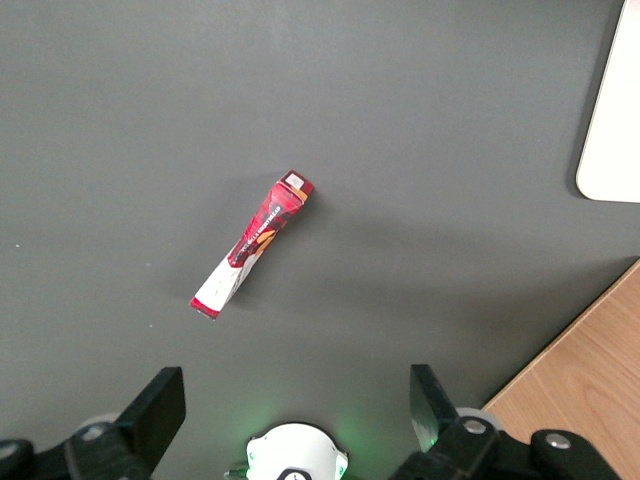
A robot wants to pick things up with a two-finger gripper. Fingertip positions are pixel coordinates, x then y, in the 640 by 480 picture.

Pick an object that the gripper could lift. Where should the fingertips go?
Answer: [[230, 237], [259, 258]]

